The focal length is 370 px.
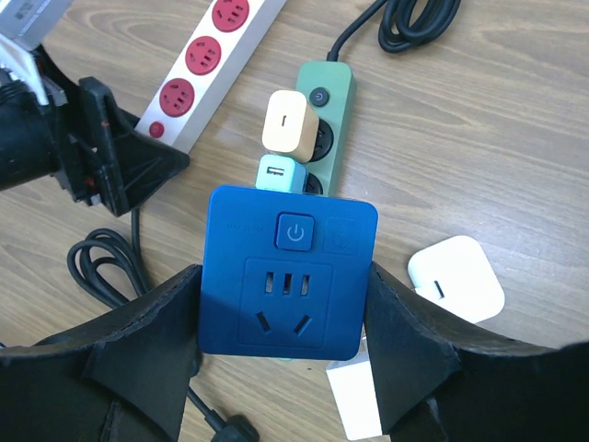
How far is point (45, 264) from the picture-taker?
1.339 feet

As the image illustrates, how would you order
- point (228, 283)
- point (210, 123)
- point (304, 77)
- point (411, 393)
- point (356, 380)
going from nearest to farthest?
point (411, 393) → point (228, 283) → point (356, 380) → point (304, 77) → point (210, 123)

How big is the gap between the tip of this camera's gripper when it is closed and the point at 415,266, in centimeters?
16.6

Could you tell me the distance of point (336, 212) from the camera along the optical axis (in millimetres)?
128

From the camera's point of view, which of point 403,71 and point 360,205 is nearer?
point 360,205

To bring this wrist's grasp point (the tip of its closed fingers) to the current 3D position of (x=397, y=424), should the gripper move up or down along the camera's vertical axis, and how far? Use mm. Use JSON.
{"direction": "down", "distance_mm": 34}

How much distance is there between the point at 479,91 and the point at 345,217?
23.0cm

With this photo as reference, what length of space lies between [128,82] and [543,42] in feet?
1.26

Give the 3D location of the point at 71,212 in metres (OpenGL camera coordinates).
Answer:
(-0.250, 0.013, -0.400)

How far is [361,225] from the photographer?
0.424 feet

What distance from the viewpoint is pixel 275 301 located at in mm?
127

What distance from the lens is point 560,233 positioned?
0.27 meters

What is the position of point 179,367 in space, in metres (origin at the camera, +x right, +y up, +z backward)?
(-0.036, -0.044, -0.111)

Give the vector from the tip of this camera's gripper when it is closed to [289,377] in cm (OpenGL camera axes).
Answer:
(-0.1, -11.7, -17.4)

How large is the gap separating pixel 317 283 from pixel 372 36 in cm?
26.8

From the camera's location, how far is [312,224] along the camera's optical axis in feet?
0.41

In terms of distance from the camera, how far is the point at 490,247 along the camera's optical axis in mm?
281

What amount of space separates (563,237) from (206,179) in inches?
11.96

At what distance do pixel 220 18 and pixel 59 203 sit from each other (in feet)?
0.88

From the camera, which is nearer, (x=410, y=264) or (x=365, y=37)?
(x=410, y=264)

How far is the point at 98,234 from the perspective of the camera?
35.8cm

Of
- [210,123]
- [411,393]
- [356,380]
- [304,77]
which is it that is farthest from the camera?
[210,123]

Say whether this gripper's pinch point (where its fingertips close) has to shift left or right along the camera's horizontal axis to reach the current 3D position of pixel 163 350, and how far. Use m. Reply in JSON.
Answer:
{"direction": "left", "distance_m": 0.031}

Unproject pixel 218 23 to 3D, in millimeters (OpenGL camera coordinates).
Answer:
(-69, 178, -321)

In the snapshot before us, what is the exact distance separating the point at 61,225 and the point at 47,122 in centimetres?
22.0

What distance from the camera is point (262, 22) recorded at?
0.33 m

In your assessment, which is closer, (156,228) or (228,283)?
(228,283)
